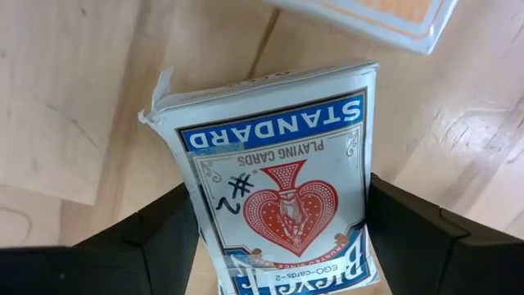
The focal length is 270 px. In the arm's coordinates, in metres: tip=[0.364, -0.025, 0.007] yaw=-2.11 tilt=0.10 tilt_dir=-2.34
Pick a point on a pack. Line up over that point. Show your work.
Pack: at (268, 135)
Going straight down, the gripper lands at: (286, 191)
Error right in the image ≈ -0.010 m
Error up in the image ≈ 0.031 m
Image right, in the arm's axes = (cos(yaw), sin(yaw)) = (cos(-2.11), sin(-2.11)) = (-0.513, -0.858)
Image up, in the arm's axes = (-sin(yaw), cos(yaw)) = (0.858, -0.513)
Move = error right × image right + error up × image up = -0.010 × (-0.513, -0.858) + 0.031 × (0.858, -0.513) = (0.032, -0.007) m
Goal = tip + move = (0.364, -0.025) + (0.032, -0.007) = (0.396, -0.032) m
Distance to move = √(0.032² + (-0.007)²) = 0.033 m
Lined up before moving (within 0.02 m)? 0.033 ≥ 0.02, so no
